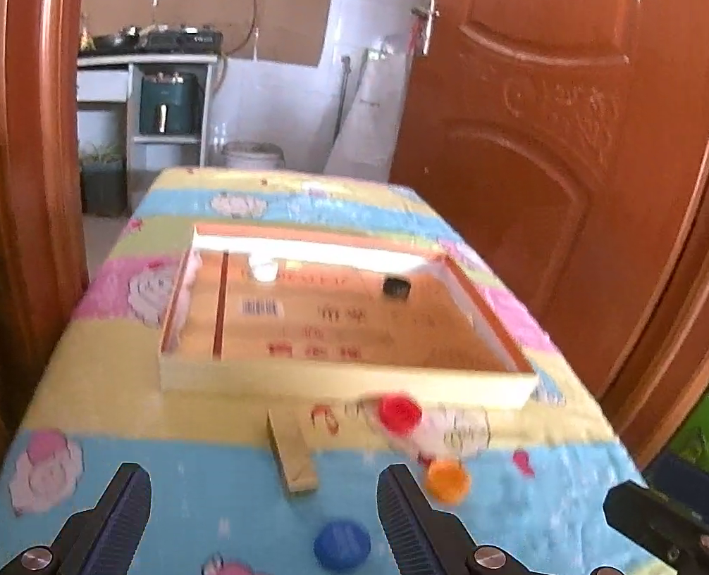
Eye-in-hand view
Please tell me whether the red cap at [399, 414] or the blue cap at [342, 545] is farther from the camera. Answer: The red cap is the farther one.
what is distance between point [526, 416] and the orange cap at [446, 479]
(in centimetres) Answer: Roughly 12.9 cm.
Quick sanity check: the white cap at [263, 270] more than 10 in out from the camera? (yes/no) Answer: Yes.
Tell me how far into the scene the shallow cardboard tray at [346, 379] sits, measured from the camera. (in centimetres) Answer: About 29.8 cm from the camera.
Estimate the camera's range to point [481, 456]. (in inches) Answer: 11.6 in.
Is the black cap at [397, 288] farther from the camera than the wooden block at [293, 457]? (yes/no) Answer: Yes.
